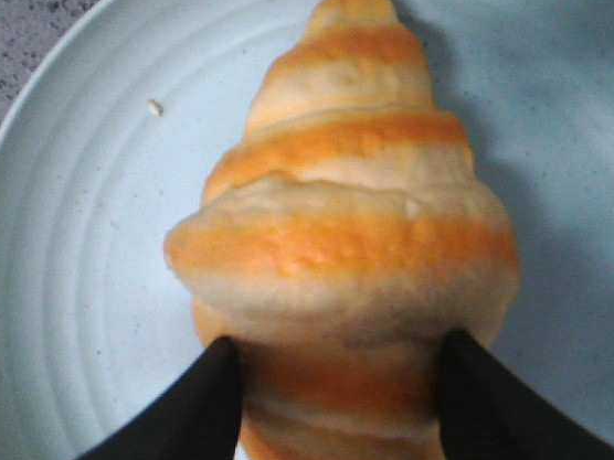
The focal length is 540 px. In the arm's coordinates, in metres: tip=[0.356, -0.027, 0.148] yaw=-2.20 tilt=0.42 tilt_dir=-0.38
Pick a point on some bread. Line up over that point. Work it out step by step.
Bread: pixel (345, 253)
Where the gripper would land: (347, 376)
Offset right in the picture ≈ 0.002 m
Offset up in the picture ≈ 0.026 m
Picture right, in the arm's axes = (cos(yaw), sin(yaw)) = (cos(-2.20), sin(-2.20)) = (-0.589, -0.808)
Picture up, in the arm's axes = (-sin(yaw), cos(yaw)) = (0.808, -0.589)
Move = offset right · picture right + offset up · picture up = 0.002 · (-0.589, -0.808) + 0.026 · (0.808, -0.589) = (0.020, -0.017) m
Goal = tip + move = (0.356, -0.027) + (0.020, -0.017) = (0.376, -0.044) m
Length of the move = √(0.020² + (-0.017)²) = 0.026 m
Already lined up (within 0.02 m)? 0.026 ≥ 0.02, so no
